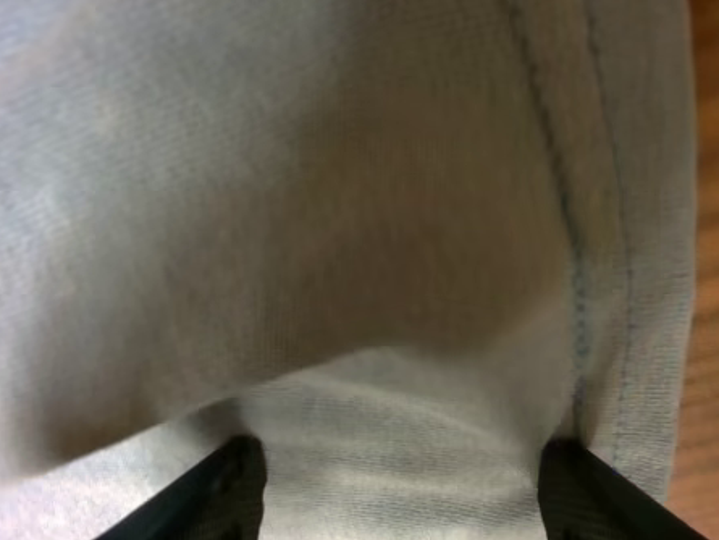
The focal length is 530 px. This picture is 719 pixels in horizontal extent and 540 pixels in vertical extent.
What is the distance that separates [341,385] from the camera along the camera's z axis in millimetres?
80

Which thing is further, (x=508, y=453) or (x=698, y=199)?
(x=508, y=453)

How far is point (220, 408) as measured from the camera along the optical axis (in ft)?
0.277

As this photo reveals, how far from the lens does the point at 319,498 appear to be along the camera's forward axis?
0.102 meters

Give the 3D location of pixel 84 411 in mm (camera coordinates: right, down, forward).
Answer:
(-42, 22, 84)

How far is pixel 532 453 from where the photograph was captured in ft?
0.296

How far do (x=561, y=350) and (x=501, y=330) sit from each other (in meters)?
0.011

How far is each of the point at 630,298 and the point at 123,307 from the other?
0.070 m

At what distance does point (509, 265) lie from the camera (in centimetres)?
6.8

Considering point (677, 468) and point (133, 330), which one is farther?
point (677, 468)

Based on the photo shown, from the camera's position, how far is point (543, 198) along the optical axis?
0.207 ft

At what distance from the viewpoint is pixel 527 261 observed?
67 mm

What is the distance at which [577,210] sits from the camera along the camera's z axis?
0.064m

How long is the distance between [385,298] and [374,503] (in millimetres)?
53

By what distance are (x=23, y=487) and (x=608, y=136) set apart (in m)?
0.109

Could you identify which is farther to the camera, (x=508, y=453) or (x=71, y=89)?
(x=508, y=453)

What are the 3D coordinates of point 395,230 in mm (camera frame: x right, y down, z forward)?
(5, -5, 65)

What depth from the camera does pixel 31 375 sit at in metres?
0.081

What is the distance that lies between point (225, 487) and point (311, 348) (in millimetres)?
24

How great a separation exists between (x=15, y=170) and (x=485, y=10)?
5.7 cm

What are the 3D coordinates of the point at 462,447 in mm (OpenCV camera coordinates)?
(18, 31, 89)
